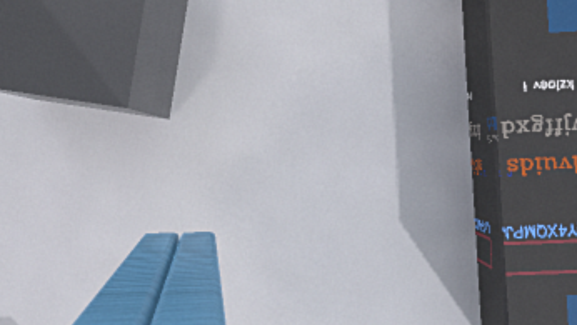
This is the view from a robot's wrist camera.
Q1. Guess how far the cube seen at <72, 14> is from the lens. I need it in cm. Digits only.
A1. 13.1

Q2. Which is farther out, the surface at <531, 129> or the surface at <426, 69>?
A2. surface at <426, 69>

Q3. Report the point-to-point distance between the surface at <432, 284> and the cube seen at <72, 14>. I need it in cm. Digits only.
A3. 12.0

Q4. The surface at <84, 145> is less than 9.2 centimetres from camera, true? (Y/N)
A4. N

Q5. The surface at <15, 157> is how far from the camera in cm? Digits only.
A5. 17.3

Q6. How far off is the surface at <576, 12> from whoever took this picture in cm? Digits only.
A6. 14.7

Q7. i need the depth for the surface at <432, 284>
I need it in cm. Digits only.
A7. 17.1

